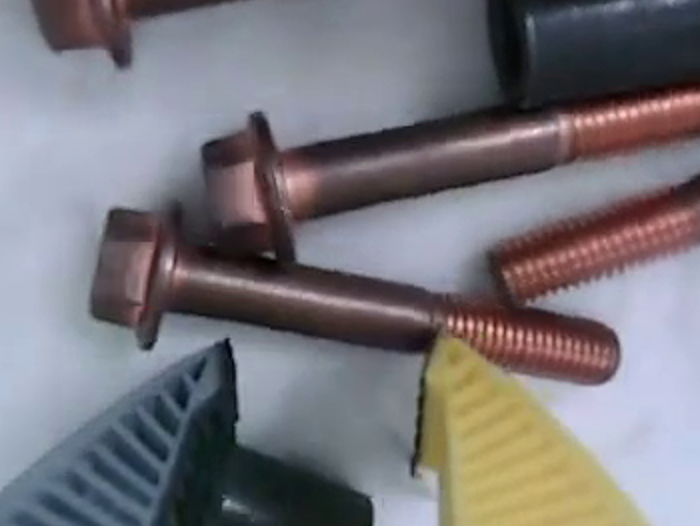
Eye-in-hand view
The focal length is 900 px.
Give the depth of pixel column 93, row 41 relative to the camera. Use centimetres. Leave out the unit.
11.8
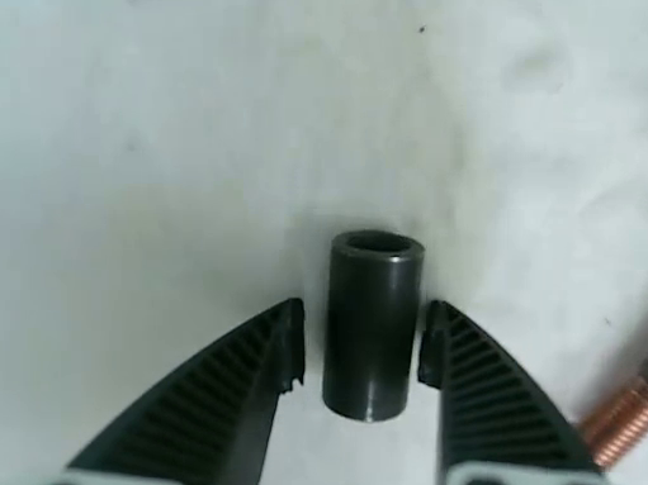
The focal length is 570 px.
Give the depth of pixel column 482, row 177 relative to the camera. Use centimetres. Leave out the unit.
11.7
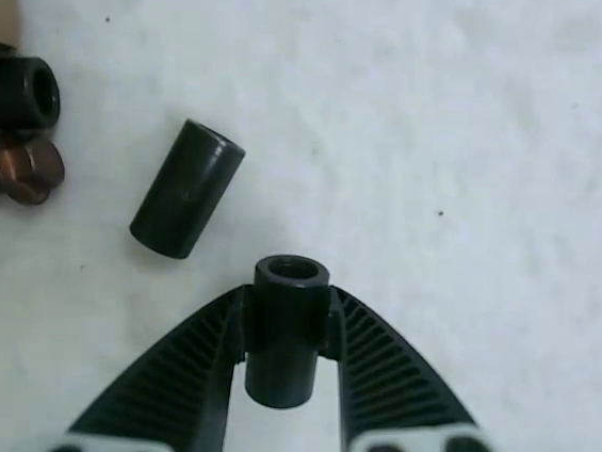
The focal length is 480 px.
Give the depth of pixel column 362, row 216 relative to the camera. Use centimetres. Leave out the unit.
14.2
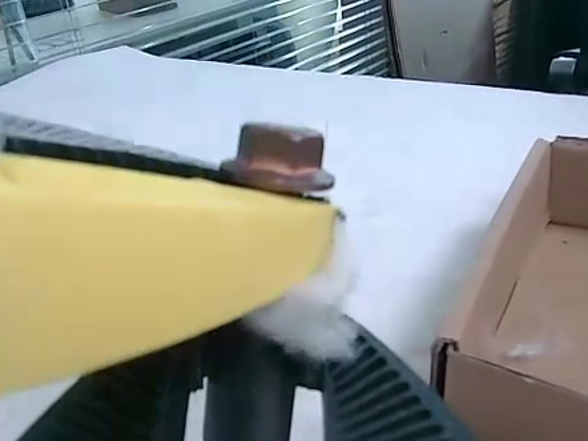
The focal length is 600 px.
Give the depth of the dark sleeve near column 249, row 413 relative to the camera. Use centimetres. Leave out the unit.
11.9
